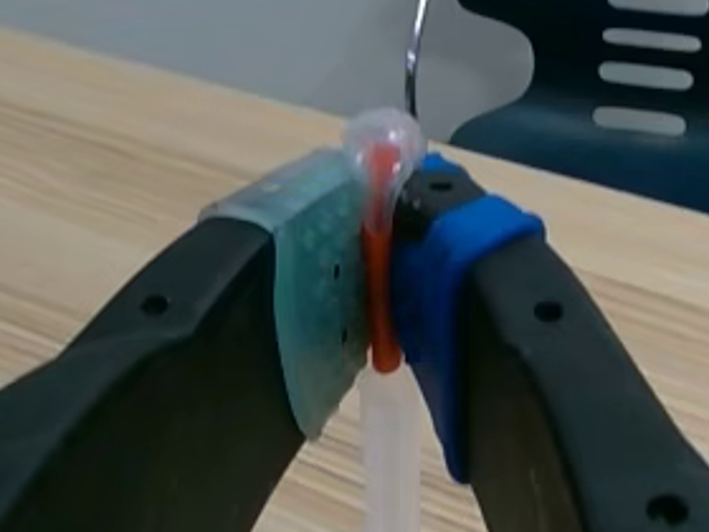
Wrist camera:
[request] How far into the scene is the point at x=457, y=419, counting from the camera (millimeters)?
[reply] Roughly 106 mm.
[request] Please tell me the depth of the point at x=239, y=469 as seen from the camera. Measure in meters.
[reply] About 0.099 m from the camera.
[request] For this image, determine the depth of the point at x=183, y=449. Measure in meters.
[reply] The camera is 0.088 m from the point at x=183, y=449.
